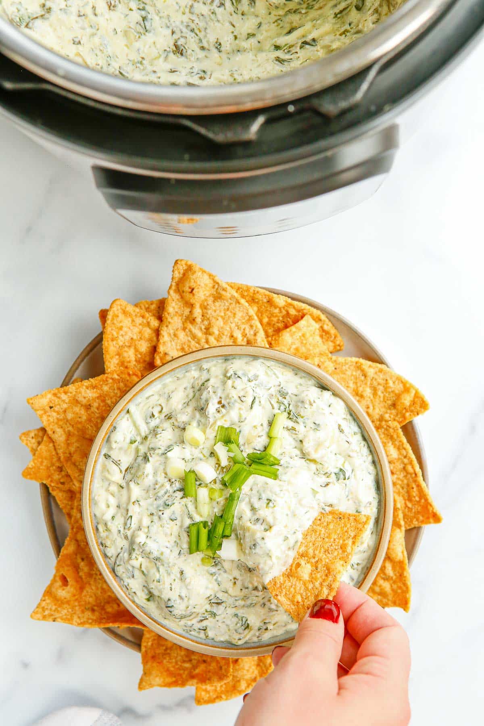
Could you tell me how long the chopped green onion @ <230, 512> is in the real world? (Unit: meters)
0.021 meters
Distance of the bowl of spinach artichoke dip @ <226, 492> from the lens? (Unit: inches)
17.0 inches
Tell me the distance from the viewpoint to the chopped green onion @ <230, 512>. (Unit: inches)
16.7 inches
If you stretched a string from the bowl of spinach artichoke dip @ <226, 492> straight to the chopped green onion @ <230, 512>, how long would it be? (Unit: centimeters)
1.0 centimeters
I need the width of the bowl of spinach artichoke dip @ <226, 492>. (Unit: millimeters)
136 millimeters
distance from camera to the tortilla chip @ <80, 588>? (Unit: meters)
0.474 meters
